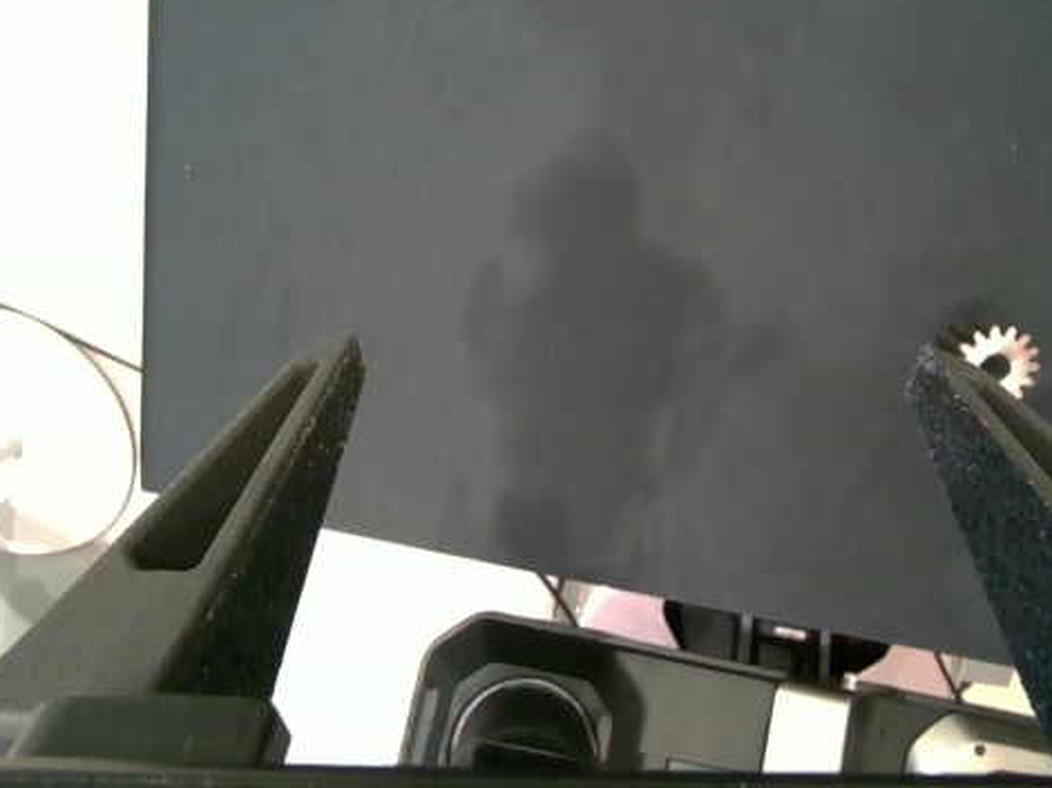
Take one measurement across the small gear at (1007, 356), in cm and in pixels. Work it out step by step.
True size ≈ 3.3 cm
Edge pixels: (976, 332), (1031, 374)
Apparent size = sqrt((1031 - 976)^2 + (374 - 332)^2) = 69 px
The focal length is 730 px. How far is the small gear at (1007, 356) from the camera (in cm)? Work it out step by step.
Distance from the camera = focal length * true size / apparent size = 730 * 3.3 / 69 = 34.9 cm
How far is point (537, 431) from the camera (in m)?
0.393
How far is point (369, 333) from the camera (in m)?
0.380
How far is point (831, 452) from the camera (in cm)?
38.7
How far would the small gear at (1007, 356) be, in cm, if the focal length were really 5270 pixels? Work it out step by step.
Distance from the camera = focal length * true size / apparent size = 5270 * 3.3 / 69 = 252.0 cm
